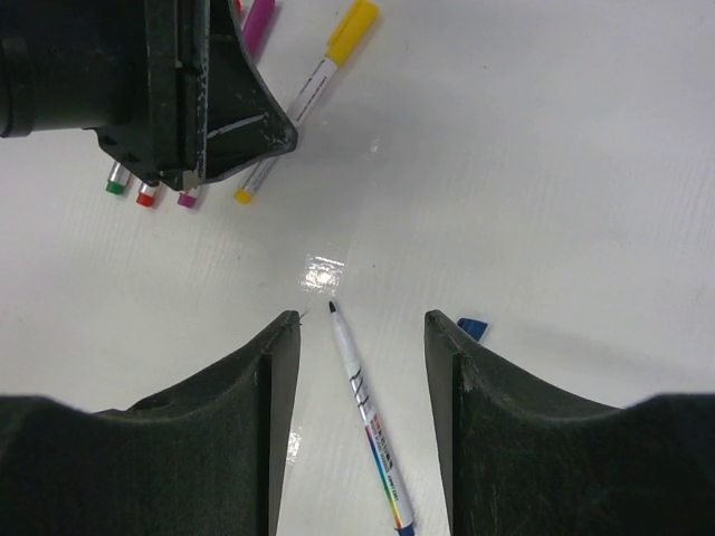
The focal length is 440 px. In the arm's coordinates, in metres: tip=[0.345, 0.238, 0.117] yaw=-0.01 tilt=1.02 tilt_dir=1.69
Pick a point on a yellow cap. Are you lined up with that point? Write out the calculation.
Yellow cap: pixel (346, 36)
Going straight down, the gripper lands at: (400, 321)
Offset right in the image: about -0.027 m
Offset up in the image: about 0.166 m
Image right, in the arm's axes = (cos(yaw), sin(yaw)) = (cos(-0.01), sin(-0.01)) = (1.000, -0.010)
Image up, in the arm's axes = (-sin(yaw), cos(yaw)) = (0.010, 1.000)
Move = offset right * image right + offset up * image up = -0.027 * (1.000, -0.010) + 0.166 * (0.010, 1.000) = (-0.025, 0.166) m
New position = tip + move = (0.345, 0.238) + (-0.025, 0.166) = (0.320, 0.404) m
Length of the move = sqrt((-0.025)^2 + 0.166^2) = 0.168 m
Lined up (within 0.02 m)? 0.168 >= 0.02, so no
